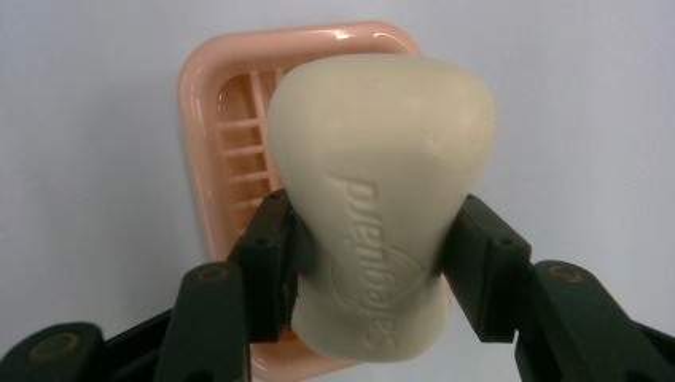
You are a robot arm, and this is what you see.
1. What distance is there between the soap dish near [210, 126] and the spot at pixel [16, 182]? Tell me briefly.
Going straight from the soap dish near [210, 126] to the spot at pixel [16, 182] covers 3.5 inches.
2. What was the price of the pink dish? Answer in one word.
Unknown
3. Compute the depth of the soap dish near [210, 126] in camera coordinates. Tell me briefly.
In camera coordinates, the soap dish near [210, 126] has a depth of 4.3 inches.
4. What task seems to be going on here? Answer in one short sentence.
The gripper seems to be picking up a bar of soap from a soap dish or placing it there.
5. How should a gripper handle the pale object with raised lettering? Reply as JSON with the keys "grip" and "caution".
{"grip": "hold it by its narrow middle with gentle, even pressure", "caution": "it may be slippery and could dent if squeezed too hard"}
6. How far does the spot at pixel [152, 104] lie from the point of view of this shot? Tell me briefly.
From the lens, the spot at pixel [152, 104] is about 5.4 inches away.
